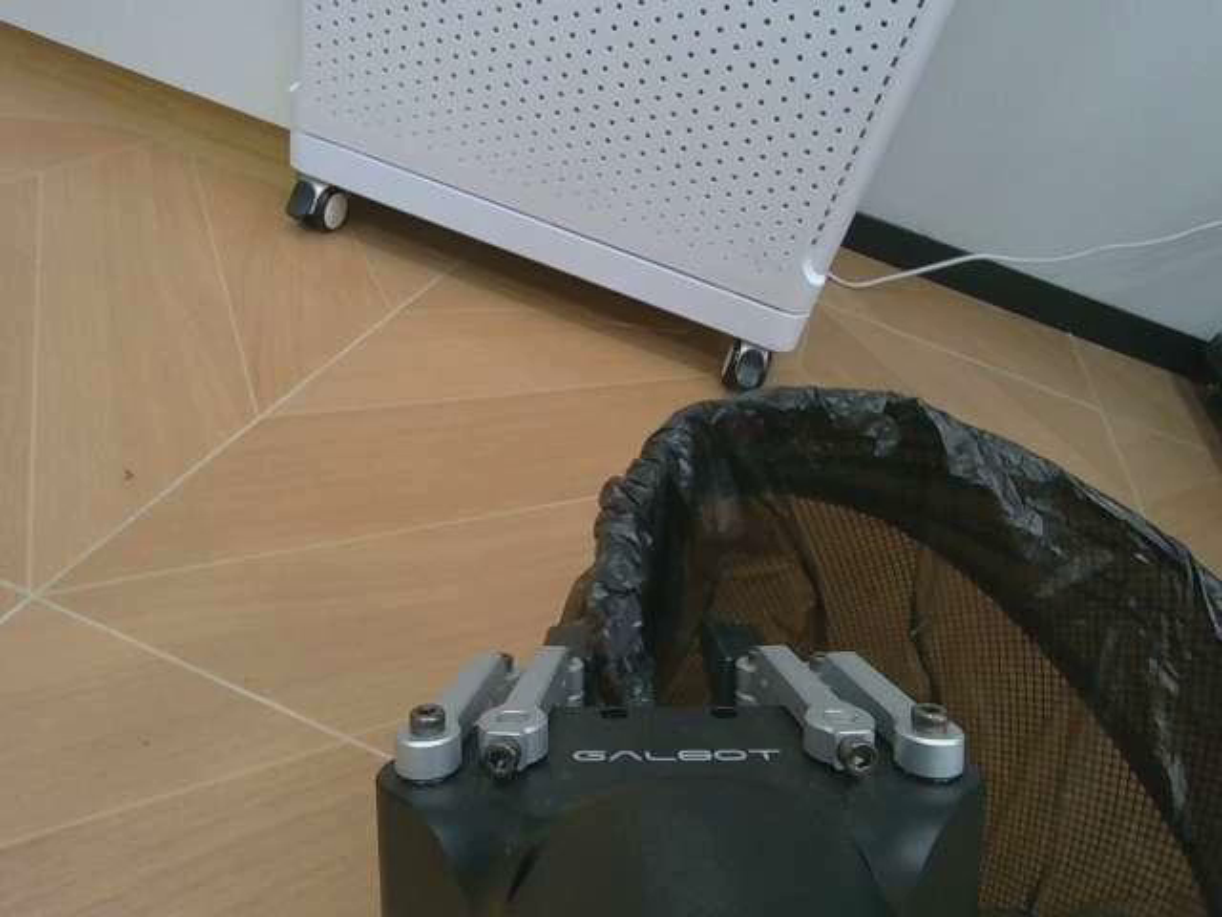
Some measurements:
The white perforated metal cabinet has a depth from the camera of 0.661 m.
